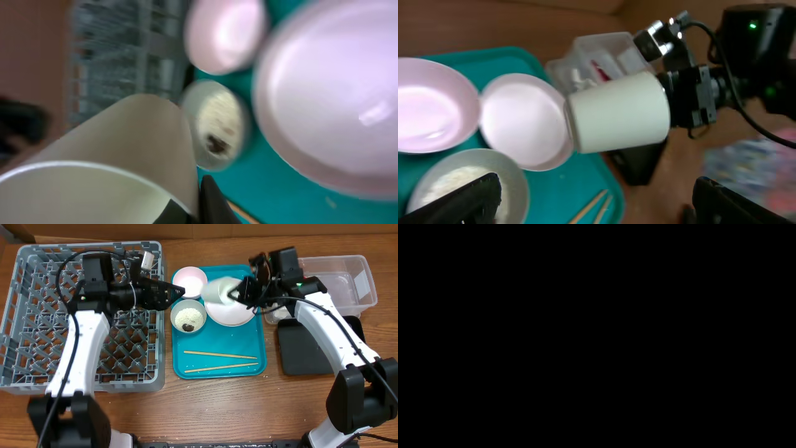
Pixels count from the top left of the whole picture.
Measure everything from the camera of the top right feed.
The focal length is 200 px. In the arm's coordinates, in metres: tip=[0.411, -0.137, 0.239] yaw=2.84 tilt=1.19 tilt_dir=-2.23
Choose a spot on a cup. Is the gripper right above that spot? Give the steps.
Cup: pixel (619, 121)
Spot straight below the gripper: (467, 223)
Gap right in the image ~ 0.053 m
Gap up in the image ~ 0.071 m
Image right, in the arm's axes = (cos(yaw), sin(yaw)) = (cos(2.84), sin(2.84)) = (-0.955, 0.297)
Image up, in the arm's axes = (-sin(yaw), cos(yaw)) = (-0.297, -0.955)
Move = gap right * image right + gap up * image up = 0.053 * (-0.955, 0.297) + 0.071 * (-0.297, -0.955) = (-0.072, -0.052) m
New position = tip + move = (0.411, -0.137) + (-0.072, -0.052) = (0.339, -0.189) m
Length of the move = sqrt((-0.072)**2 + (-0.052)**2) = 0.089 m
Lined up (within 0.02 m)? 0.089 >= 0.02, so no
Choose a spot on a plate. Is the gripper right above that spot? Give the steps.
Plate: pixel (525, 121)
Spot straight below the gripper: (467, 223)
Gap right in the image ~ 0.042 m
Gap up in the image ~ 0.168 m
Image right, in the arm's axes = (cos(yaw), sin(yaw)) = (cos(2.84), sin(2.84)) = (-0.955, 0.297)
Image up, in the arm's axes = (-sin(yaw), cos(yaw)) = (-0.297, -0.955)
Move = gap right * image right + gap up * image up = 0.042 * (-0.955, 0.297) + 0.168 * (-0.297, -0.955) = (-0.090, -0.148) m
New position = tip + move = (0.411, -0.137) + (-0.090, -0.148) = (0.321, -0.285) m
Length of the move = sqrt((-0.090)**2 + (-0.148)**2) = 0.173 m
Lined up (within 0.02 m)? 0.173 >= 0.02, so no
